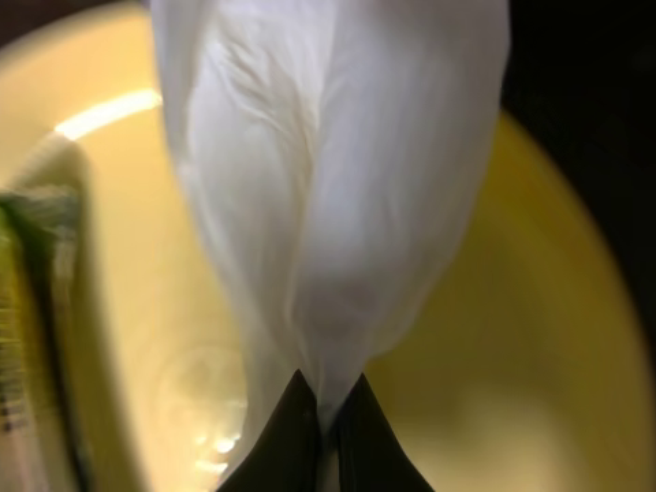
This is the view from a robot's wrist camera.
how far is the yellow plate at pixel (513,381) in front of gripper along the direction its pointing
1.0cm
Measure the sideways offset of the yellow plate from the jaws.
[A] right 4.5cm [B] left 4.5cm
[A]
